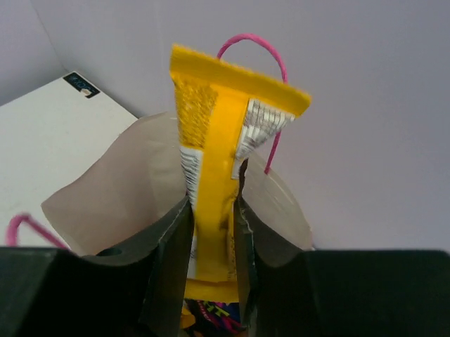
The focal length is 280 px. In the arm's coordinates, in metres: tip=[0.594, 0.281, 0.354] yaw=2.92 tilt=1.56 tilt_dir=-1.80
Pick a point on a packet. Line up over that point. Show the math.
Packet: at (232, 108)
Going straight down, the gripper lands at: (213, 203)
Offset right in the image ≈ 0.005 m
Offset up in the image ≈ 0.004 m
Image right, in the arm's axes = (cos(yaw), sin(yaw)) = (cos(2.92), sin(2.92)) = (-0.976, 0.220)
Image up, in the arm's axes = (-sin(yaw), cos(yaw)) = (-0.220, -0.976)
Move = offset right · image right + offset up · image up = 0.005 · (-0.976, 0.220) + 0.004 · (-0.220, -0.976) = (-0.006, -0.003) m
Goal = tip + move = (0.594, 0.281) + (-0.006, -0.003) = (0.588, 0.278) m
Length of the move = √((-0.006)² + (-0.003)²) = 0.007 m
Lined up already (within 0.02 m)? 0.007 < 0.02, so yes
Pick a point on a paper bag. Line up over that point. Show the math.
Paper bag: at (135, 182)
Going straight down, the gripper lands at: (213, 203)
Offset right in the image ≈ -0.080 m
Offset up in the image ≈ 0.093 m
Image right, in the arm's axes = (cos(yaw), sin(yaw)) = (cos(2.92), sin(2.92)) = (-0.976, 0.220)
Image up, in the arm's axes = (-sin(yaw), cos(yaw)) = (-0.220, -0.976)
Move = offset right · image right + offset up · image up = -0.080 · (-0.976, 0.220) + 0.093 · (-0.220, -0.976) = (0.058, -0.108) m
Goal = tip + move = (0.594, 0.281) + (0.058, -0.108) = (0.652, 0.173) m
Length of the move = √(0.058² + (-0.108)²) = 0.123 m
Lined up already (within 0.02 m)? 0.123 ≥ 0.02, so no
